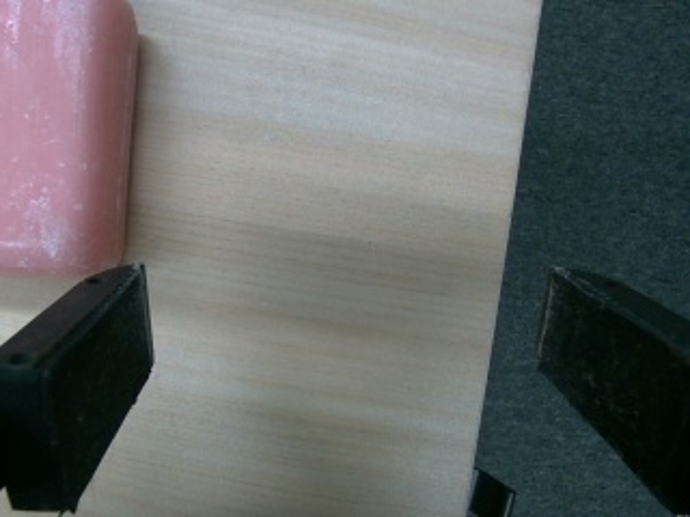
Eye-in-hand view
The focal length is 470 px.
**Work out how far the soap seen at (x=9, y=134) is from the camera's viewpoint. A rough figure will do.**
Roughly 104 millimeters from the viewpoint.

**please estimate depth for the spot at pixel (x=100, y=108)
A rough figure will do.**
Looks like 110 millimeters.

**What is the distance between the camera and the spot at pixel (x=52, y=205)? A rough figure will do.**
104 millimeters from the camera.

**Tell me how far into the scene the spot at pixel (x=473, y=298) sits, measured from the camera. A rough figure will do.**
141 millimeters, roughly.

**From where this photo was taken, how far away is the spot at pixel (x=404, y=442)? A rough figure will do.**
138 millimeters.

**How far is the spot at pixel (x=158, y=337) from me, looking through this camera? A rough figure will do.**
Somewhere near 135 millimeters.

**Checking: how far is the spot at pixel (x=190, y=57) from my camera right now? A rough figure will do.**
It's 137 millimeters away.

